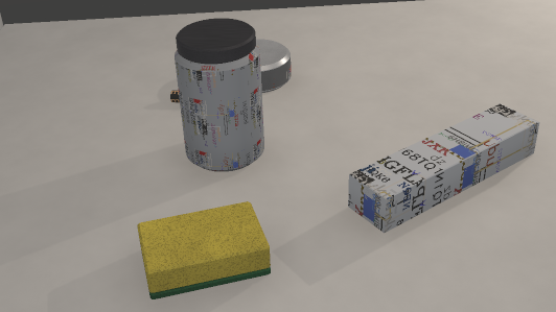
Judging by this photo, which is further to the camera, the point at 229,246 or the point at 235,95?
the point at 235,95

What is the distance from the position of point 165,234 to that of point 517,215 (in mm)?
301

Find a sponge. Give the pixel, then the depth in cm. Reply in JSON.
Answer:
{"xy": [203, 249], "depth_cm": 54.5}

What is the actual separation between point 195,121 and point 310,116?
0.161m

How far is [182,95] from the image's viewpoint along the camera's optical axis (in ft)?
2.134

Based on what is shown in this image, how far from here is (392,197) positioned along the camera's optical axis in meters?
0.585

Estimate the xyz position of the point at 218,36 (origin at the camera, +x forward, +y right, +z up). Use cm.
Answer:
(63.3, -5.4, 10.9)

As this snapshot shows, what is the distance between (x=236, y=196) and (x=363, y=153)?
14.0cm

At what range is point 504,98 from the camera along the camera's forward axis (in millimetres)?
787

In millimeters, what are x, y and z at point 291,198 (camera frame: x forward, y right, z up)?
(645, 12, -39)

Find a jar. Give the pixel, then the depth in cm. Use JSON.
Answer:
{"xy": [219, 93], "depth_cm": 62.9}

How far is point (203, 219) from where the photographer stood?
576 mm

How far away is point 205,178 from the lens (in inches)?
26.57

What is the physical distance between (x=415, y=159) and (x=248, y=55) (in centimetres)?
17.5

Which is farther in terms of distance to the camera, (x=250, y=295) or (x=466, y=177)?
(x=466, y=177)

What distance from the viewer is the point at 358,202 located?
2.019 feet

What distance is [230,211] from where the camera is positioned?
0.584 m

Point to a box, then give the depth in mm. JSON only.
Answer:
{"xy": [440, 166], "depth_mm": 617}

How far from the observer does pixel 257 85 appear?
652mm
